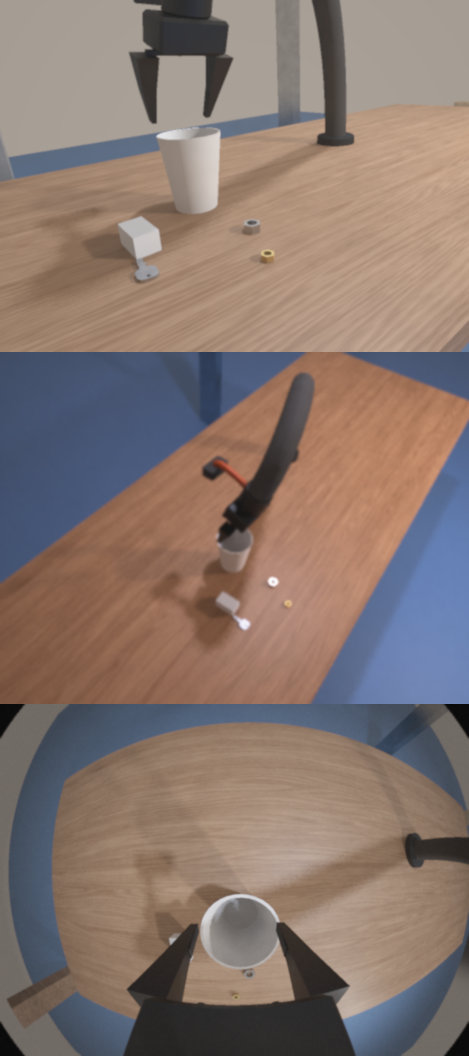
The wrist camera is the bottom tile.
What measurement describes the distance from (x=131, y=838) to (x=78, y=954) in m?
0.389

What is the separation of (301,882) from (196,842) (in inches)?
7.58

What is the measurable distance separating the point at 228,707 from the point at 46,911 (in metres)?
2.658

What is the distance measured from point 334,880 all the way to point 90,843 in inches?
20.75

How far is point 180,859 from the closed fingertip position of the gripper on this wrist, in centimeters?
18.1

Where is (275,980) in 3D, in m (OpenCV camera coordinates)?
(0.080, 0.198, 0.287)

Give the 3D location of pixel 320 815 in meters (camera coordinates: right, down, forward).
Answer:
(0.160, -0.120, 0.272)

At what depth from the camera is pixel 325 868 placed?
0.275 metres

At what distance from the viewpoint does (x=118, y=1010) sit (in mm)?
312

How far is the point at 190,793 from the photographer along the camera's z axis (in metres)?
0.280

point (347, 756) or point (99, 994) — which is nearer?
point (347, 756)

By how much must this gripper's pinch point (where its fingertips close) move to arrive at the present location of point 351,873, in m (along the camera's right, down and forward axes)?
(0.221, -0.057, 0.116)

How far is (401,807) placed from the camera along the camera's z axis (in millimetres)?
257

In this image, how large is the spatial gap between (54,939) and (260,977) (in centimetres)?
220.1

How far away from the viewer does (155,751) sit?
10.99 inches

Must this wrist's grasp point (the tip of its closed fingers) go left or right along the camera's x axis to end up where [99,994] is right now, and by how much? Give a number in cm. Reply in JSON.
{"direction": "left", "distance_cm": 41.3}

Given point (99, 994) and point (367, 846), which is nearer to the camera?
point (367, 846)

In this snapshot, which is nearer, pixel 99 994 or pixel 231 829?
pixel 231 829

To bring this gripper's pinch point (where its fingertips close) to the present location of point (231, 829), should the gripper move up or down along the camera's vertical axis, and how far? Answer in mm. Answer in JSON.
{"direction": "up", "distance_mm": 130}

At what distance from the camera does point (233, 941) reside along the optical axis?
0.235 meters

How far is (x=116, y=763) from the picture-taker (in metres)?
0.284

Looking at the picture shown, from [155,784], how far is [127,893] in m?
0.228

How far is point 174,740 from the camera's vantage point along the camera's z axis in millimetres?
276

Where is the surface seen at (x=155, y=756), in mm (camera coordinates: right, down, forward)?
(-175, -275, 280)

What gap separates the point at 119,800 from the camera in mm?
287
